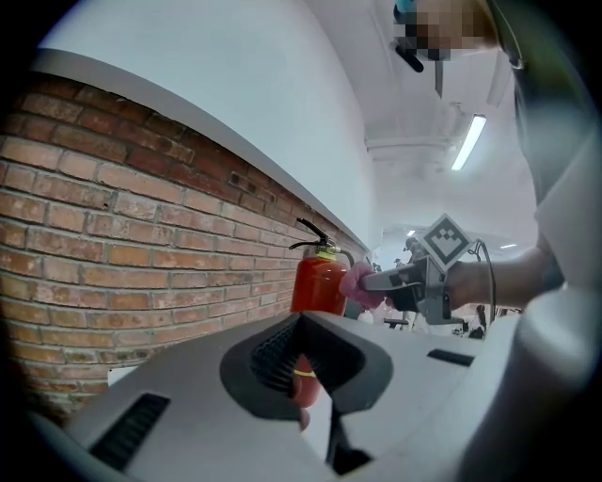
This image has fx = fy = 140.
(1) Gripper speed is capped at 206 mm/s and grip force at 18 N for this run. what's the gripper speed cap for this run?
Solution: The gripper speed cap is 206 mm/s.
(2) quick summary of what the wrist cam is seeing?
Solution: A dark gripper in the foreground faces a red fire extinguisher beside a brick wall, with a person's arm and a device carrying a black-and-white marker on the right.
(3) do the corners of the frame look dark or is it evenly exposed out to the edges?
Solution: The corners are dark, with heavy vignetting from the wide-angle lens.
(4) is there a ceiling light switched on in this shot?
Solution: Yes, a long ceiling light is lit at the upper right.
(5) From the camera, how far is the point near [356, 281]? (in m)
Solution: I'd estimate 0.242m.
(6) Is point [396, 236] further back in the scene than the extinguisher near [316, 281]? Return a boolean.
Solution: true
